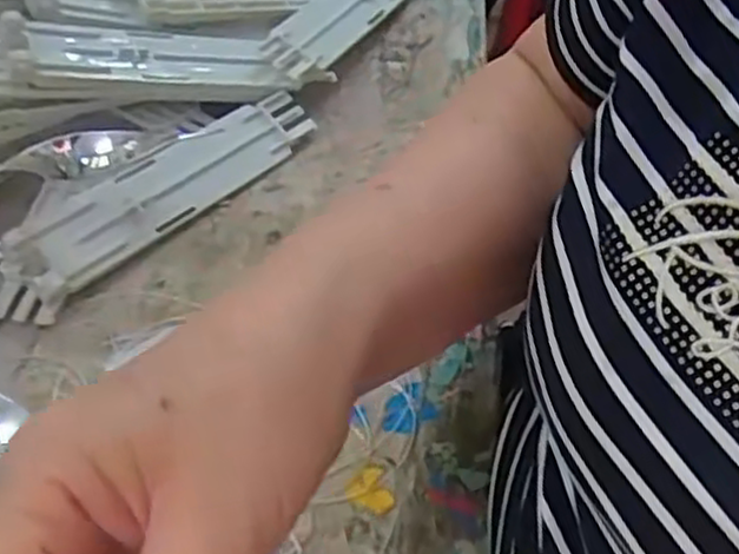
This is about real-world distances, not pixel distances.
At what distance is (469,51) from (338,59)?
0.096m

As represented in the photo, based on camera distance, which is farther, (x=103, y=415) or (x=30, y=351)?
(x=30, y=351)

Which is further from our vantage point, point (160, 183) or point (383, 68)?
point (383, 68)

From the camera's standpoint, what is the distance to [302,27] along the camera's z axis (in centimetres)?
52.1

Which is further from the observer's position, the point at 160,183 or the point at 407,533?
the point at 160,183

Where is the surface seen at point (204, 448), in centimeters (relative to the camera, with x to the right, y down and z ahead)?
(-3.6, 3.8, 18.9)

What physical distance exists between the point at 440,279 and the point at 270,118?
0.263m

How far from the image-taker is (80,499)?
0.595ft

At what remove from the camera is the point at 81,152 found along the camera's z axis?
41.1cm

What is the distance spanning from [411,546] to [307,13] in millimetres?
344

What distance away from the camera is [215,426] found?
192mm

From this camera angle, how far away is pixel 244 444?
19.2 centimetres

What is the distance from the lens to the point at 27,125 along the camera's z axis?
44.5cm

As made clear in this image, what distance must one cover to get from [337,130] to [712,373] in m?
0.345

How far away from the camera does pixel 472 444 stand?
0.368 metres

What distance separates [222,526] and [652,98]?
6.00 inches

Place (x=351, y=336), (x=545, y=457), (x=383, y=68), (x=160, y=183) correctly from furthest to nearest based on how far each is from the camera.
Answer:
(x=383, y=68) → (x=160, y=183) → (x=545, y=457) → (x=351, y=336)

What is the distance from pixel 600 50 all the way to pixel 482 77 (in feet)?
0.241

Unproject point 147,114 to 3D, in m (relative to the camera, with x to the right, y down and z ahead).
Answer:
(-0.123, -0.090, 0.476)

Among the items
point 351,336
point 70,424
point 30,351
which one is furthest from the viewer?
point 30,351

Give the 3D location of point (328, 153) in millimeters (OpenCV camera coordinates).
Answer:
(-24, -72, 494)

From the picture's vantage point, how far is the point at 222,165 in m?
0.465

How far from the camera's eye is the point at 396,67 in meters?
0.549
